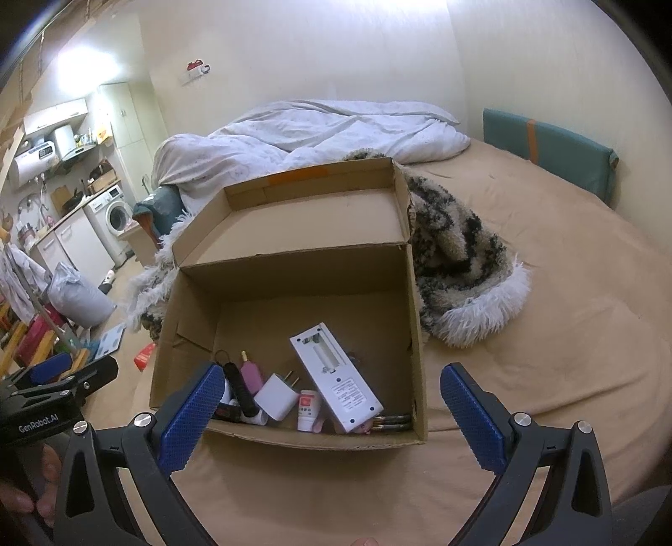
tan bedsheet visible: Yes
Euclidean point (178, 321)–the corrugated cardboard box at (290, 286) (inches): 6.0
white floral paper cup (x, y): Not in frame
